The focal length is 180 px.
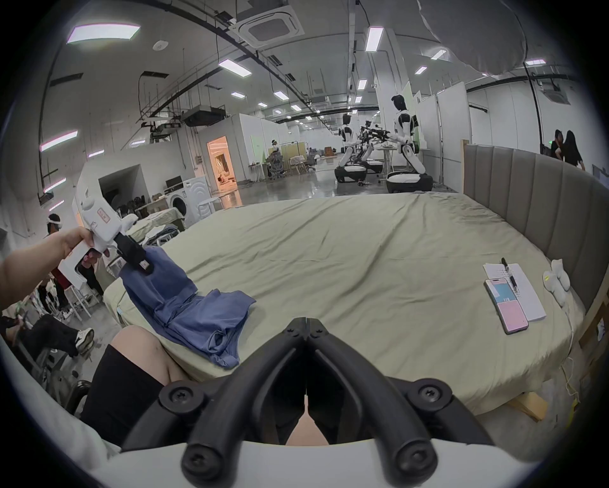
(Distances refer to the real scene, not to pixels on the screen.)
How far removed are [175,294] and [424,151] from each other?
4562mm

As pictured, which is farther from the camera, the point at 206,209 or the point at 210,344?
the point at 206,209

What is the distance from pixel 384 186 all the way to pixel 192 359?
367.8 cm

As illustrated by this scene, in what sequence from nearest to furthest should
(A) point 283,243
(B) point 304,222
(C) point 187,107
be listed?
(A) point 283,243 → (B) point 304,222 → (C) point 187,107

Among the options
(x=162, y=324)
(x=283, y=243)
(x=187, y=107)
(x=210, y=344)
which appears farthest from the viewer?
(x=187, y=107)

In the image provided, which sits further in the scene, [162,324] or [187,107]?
[187,107]

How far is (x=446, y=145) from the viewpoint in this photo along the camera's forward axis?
2187 mm

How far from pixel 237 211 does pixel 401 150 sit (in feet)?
7.895

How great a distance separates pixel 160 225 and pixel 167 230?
0.520 metres

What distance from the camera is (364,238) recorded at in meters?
0.593

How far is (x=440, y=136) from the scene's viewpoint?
2.269m

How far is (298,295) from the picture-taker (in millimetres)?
405

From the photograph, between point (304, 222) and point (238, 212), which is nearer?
point (304, 222)

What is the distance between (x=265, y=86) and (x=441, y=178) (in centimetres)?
852.2

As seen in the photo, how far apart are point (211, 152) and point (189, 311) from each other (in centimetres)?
880.1

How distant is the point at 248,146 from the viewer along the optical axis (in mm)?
6723

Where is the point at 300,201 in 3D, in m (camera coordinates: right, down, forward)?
(-0.027, -0.277, 1.162)

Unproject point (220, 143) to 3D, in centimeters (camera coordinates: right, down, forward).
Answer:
(-378.0, -452.7, 678.8)

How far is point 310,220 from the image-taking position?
822 mm

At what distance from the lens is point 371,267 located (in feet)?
1.473

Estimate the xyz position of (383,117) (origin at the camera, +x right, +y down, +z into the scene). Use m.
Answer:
(2.578, -4.104, 4.568)

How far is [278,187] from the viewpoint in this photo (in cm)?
512.0

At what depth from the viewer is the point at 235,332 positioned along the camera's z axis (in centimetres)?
32.7
